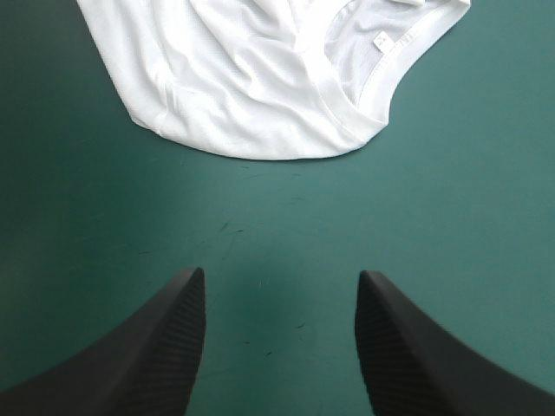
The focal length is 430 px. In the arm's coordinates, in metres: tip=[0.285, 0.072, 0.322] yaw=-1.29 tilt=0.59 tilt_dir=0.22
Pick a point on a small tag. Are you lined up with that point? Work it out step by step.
Small tag: pixel (378, 39)
Going straight down, the gripper lands at: (263, 291)
Gap right in the image ≈ 0.101 m
Gap up in the image ≈ 0.231 m
Image right, in the arm's axes = (cos(yaw), sin(yaw)) = (cos(-1.29), sin(-1.29)) = (0.277, -0.961)
Image up, in the arm's axes = (-sin(yaw), cos(yaw)) = (0.961, 0.277)
Move = gap right * image right + gap up * image up = 0.101 * (0.277, -0.961) + 0.231 * (0.961, 0.277) = (0.250, -0.033) m
Target = tip + move = (0.285, 0.072) + (0.250, -0.033) = (0.535, 0.039) m
Length of the move = sqrt(0.250^2 + (-0.033)^2) = 0.252 m
Lined up (within 0.02 m)? 0.252 >= 0.02, so no
